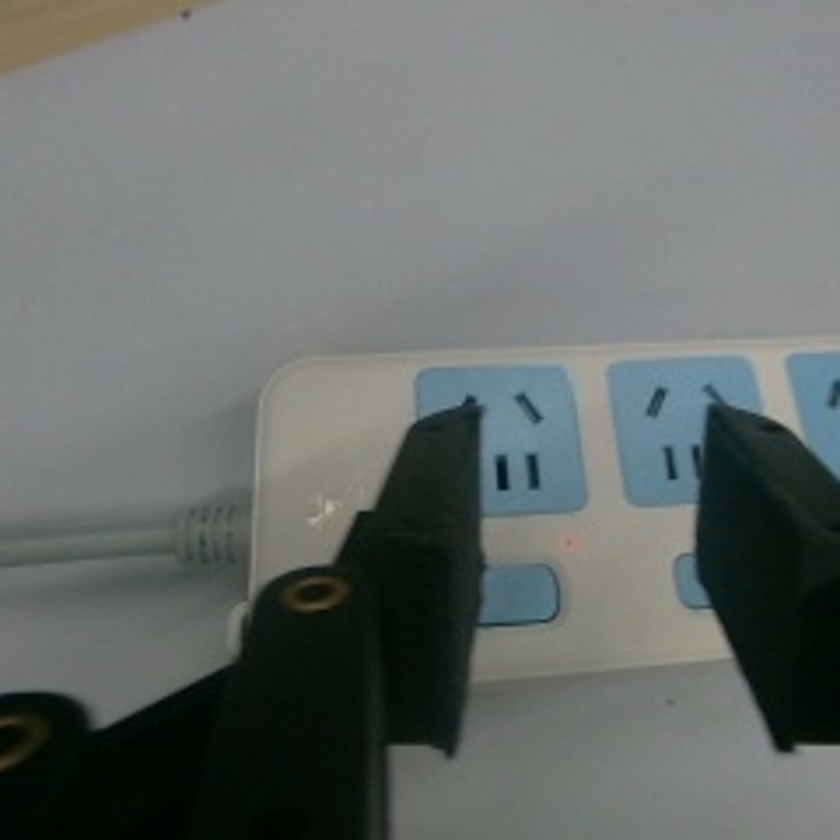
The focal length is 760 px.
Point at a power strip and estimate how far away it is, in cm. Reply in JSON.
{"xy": [593, 411], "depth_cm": 16.5}
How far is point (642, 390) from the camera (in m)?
0.168
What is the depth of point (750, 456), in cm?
8.9
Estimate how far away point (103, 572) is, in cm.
17.2
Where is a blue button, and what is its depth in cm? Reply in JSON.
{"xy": [523, 589], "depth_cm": 14.9}
